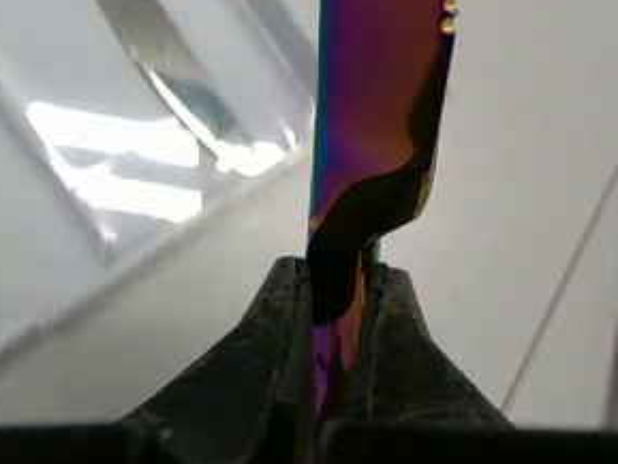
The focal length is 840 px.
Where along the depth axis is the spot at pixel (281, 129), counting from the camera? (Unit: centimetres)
34.2 centimetres
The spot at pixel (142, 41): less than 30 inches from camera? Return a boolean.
true
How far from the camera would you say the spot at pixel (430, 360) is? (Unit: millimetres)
98 millimetres
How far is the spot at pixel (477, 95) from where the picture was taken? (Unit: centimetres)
36.0 centimetres
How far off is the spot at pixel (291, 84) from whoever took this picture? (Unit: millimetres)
342 millimetres
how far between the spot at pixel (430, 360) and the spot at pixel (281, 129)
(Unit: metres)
0.251 metres
